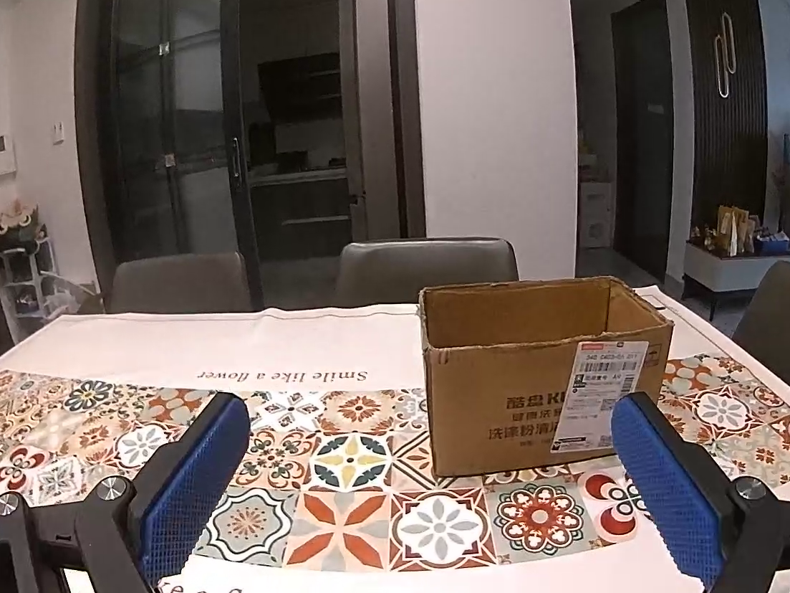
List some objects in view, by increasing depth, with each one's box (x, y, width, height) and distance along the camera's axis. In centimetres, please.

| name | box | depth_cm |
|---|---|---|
| brown cardboard box | [420, 277, 253, 200] | 35.7 |
| dark gray chair | [105, 252, 150, 62] | 87.5 |
| dark gray chair | [335, 237, 184, 70] | 88.2 |

